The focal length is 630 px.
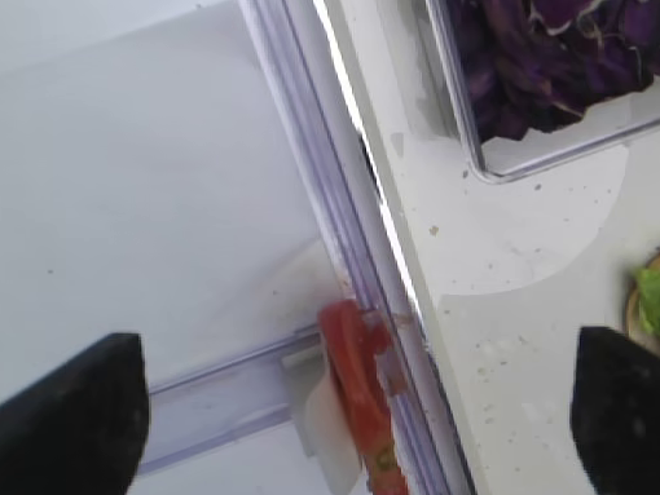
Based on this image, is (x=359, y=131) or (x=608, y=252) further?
(x=608, y=252)

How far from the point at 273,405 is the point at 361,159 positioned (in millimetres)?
108

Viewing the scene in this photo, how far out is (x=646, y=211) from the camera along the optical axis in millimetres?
253

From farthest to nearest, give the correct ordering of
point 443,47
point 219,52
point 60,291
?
point 60,291
point 219,52
point 443,47

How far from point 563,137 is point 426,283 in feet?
0.271

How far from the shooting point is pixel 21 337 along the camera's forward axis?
24.8cm

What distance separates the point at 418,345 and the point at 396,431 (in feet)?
0.134

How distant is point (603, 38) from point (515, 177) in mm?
70

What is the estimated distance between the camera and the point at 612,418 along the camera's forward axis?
101mm

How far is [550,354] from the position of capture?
26.9cm

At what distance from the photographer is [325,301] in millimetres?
255

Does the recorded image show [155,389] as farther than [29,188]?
Yes

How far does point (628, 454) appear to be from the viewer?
0.097 m

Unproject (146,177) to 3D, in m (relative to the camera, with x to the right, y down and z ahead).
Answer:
(-0.067, -0.026, 0.235)

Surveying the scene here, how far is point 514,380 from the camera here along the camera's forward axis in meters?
0.271

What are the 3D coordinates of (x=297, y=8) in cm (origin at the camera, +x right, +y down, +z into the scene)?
(-1.2, -8.4, 22.2)

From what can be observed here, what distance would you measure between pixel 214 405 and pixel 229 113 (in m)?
0.118

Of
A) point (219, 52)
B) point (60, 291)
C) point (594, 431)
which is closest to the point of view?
point (594, 431)

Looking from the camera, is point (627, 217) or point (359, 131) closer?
point (359, 131)

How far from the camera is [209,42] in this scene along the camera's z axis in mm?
223

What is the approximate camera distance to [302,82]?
22.9 cm

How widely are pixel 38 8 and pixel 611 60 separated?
197 millimetres

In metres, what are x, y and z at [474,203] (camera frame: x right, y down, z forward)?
(0.057, -0.017, 0.246)
